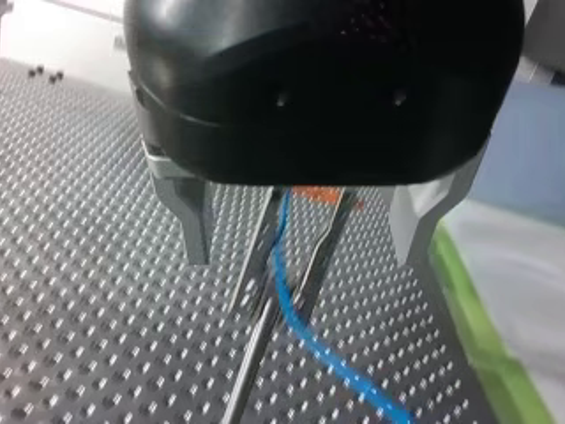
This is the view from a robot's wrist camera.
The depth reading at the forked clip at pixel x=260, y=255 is 8.0 inches.
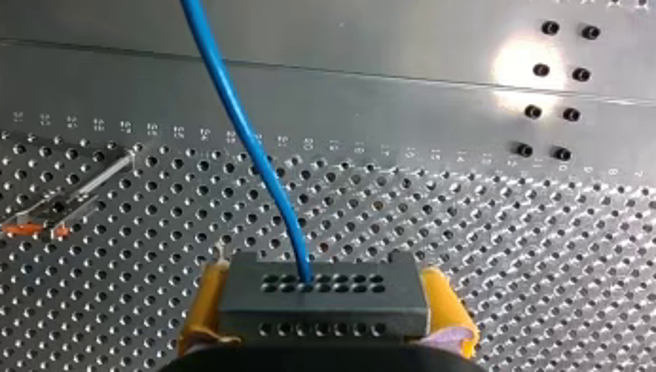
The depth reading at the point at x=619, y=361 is 19.8 inches.
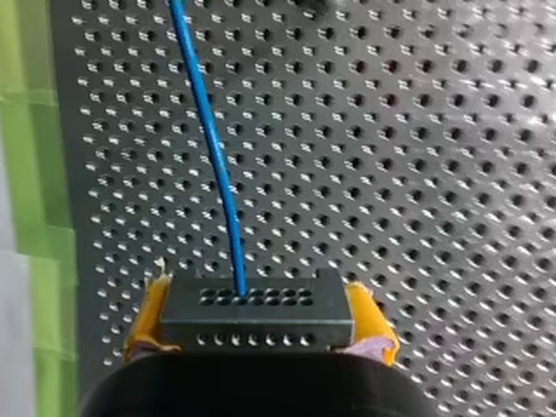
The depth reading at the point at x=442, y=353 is 14.6 inches.
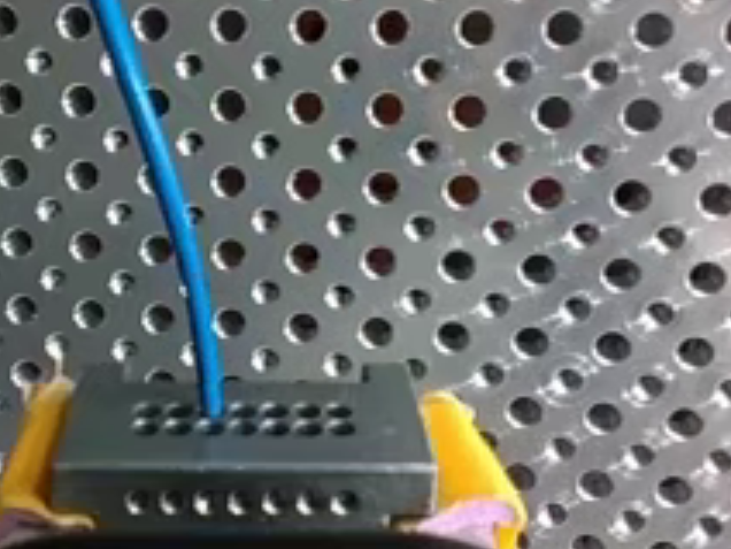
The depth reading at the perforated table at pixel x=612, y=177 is 10.5 inches.
